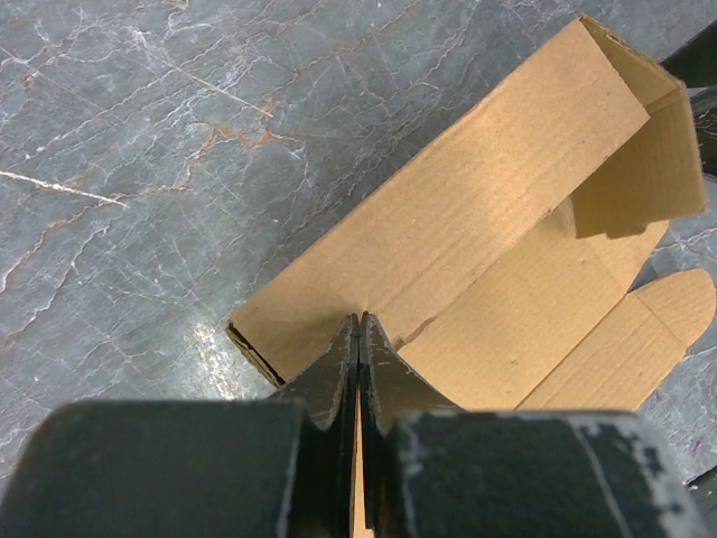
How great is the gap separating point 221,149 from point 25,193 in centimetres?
9.8

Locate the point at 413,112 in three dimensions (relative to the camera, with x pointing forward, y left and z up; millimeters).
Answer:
(251, -28, 90)

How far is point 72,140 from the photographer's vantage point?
0.222 m

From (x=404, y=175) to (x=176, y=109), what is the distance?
0.146 metres

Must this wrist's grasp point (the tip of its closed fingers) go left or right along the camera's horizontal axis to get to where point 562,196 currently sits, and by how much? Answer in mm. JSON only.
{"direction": "right", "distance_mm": 78}

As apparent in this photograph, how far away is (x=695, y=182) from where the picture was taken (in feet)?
0.589

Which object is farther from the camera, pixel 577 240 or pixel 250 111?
pixel 577 240

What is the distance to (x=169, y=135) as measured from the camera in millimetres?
229

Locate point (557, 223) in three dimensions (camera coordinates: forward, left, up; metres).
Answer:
(0.261, -0.115, 0.028)

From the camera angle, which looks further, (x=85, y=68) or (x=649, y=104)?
(x=85, y=68)

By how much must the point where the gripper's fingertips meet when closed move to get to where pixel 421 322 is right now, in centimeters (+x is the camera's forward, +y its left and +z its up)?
(0.6, -2.2, 0.1)

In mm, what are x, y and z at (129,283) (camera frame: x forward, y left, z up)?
(224, 121, -7)

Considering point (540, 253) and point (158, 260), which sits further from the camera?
point (540, 253)

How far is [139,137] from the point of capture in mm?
227

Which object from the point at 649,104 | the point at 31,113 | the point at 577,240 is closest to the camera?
the point at 649,104

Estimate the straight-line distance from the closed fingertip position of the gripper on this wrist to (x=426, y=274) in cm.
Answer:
3.1

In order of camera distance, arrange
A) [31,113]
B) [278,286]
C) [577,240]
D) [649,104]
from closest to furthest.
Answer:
[278,286]
[649,104]
[31,113]
[577,240]

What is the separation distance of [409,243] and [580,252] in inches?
6.19

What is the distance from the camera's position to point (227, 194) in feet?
0.766

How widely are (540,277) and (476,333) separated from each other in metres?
0.051

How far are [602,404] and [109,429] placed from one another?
0.934 feet

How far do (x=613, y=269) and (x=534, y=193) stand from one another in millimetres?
138

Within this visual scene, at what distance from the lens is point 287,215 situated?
0.238 m

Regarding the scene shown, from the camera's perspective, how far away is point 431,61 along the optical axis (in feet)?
0.833

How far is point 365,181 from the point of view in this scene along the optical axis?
246 mm

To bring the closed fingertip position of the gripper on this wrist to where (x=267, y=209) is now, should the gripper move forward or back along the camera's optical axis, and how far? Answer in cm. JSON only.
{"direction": "forward", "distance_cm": 8.7}

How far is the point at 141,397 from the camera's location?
0.733 feet
